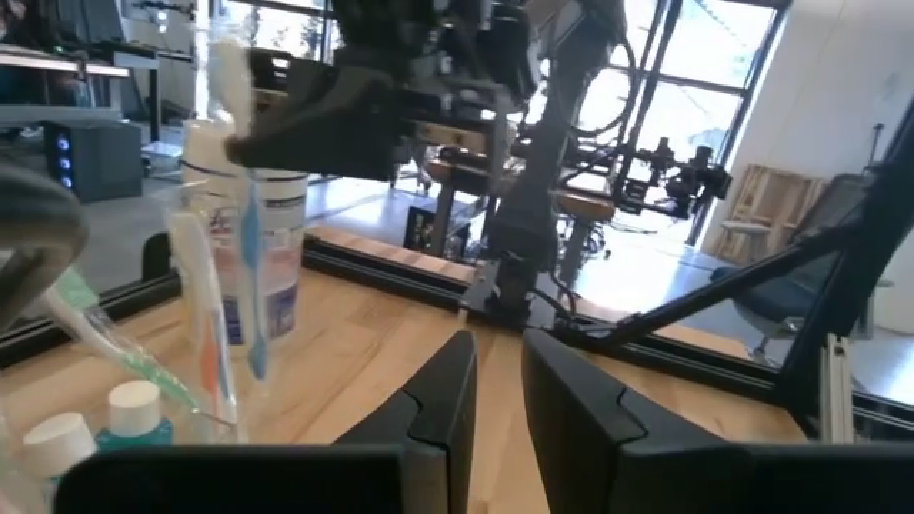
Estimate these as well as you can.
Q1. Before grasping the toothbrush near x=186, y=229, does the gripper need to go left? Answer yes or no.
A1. yes

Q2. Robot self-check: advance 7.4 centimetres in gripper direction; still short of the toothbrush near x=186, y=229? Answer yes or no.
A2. yes

